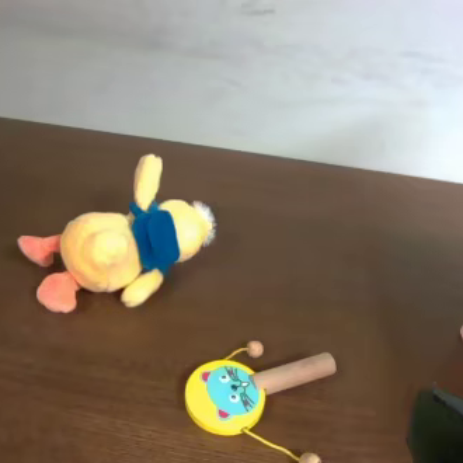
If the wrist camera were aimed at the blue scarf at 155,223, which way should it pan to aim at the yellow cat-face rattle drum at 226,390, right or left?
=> right
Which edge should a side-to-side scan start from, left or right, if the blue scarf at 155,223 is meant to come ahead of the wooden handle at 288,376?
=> left
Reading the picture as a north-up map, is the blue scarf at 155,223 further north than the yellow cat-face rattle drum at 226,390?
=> yes
